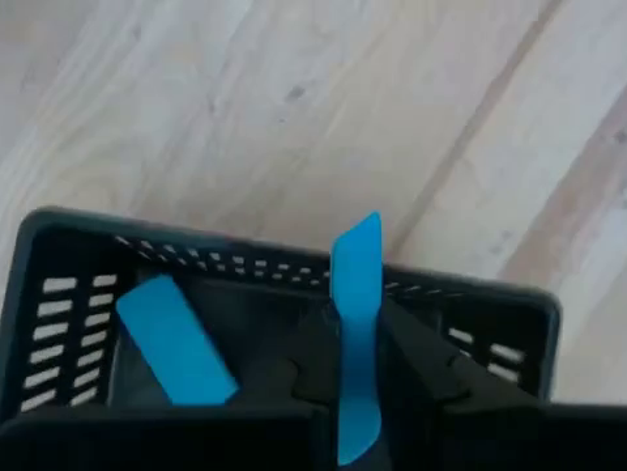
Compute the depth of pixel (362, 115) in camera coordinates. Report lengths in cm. That's 16 cm.
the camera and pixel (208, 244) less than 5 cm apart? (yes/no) No.
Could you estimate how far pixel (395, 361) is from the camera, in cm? The depth is 8 cm.
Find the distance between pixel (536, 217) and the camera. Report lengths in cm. Roughly 17 cm from the viewpoint.
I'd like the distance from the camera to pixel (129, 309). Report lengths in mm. Around 147 mm.
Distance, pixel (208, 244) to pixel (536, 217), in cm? Just about 13 cm.
